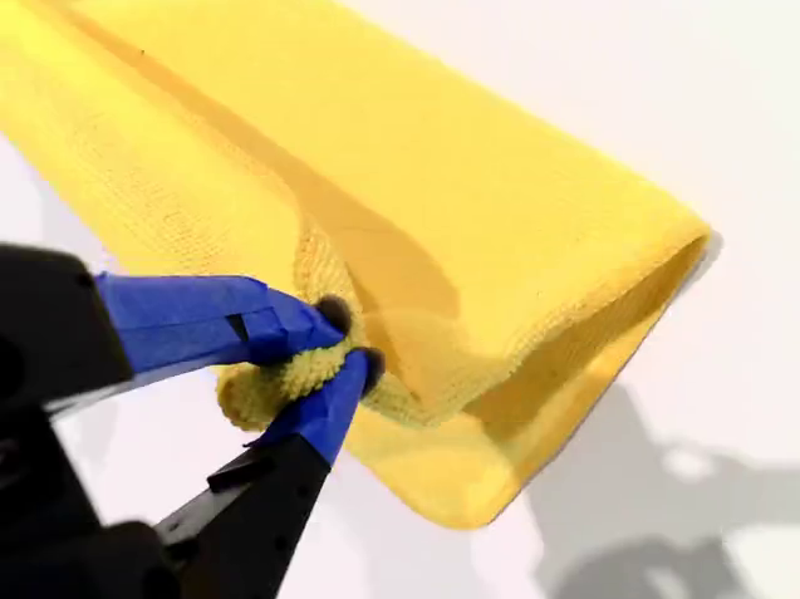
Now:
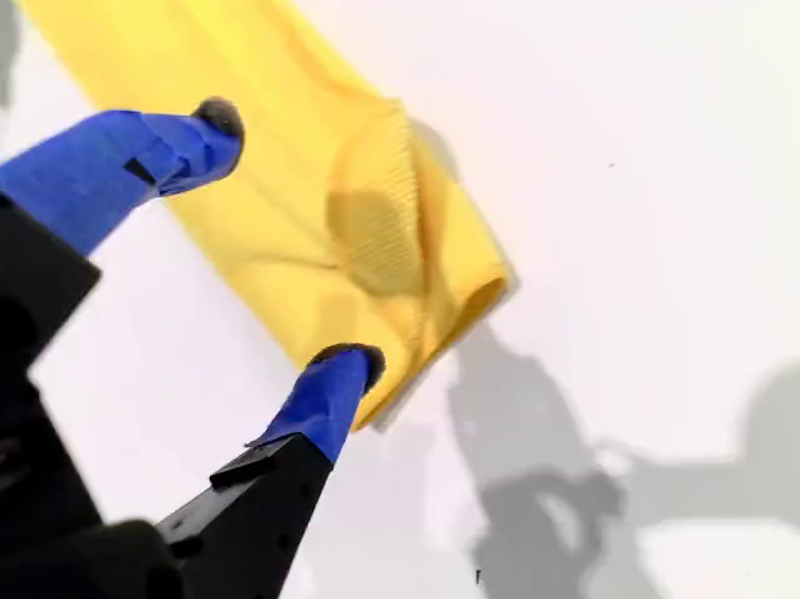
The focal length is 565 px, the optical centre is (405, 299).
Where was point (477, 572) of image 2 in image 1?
out of view
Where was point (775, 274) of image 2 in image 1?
out of view
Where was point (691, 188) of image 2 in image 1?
[779, 290]
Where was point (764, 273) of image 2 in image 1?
out of view
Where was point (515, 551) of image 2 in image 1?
out of view
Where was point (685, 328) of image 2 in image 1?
out of view
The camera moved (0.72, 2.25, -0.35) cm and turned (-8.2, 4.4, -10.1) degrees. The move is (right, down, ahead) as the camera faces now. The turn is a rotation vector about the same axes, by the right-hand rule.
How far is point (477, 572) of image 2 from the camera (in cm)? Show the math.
Same point in image 1: out of view, so can't triangulate
Estimated depth ≈ 22.4 cm
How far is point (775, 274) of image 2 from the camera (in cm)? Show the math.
Same point in image 1: out of view, so can't triangulate
Estimated depth ≈ 15.1 cm
